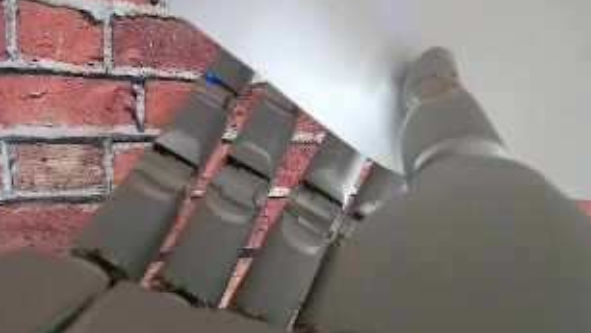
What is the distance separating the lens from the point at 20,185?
0.497 m

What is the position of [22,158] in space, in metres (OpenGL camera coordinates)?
(-0.308, 0.006, -0.498)

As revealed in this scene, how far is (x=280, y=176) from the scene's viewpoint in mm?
570

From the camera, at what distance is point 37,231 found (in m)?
0.501

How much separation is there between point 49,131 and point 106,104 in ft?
0.226

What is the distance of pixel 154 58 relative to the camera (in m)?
0.543

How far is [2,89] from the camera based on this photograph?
49.0 centimetres

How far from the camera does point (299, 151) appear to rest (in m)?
0.582

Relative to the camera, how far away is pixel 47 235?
505mm

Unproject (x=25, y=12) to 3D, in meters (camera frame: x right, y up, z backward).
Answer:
(-0.294, 0.153, -0.495)

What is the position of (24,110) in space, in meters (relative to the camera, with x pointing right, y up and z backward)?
(-0.303, 0.056, -0.498)

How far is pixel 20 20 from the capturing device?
494 mm

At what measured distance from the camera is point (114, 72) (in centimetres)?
52.9
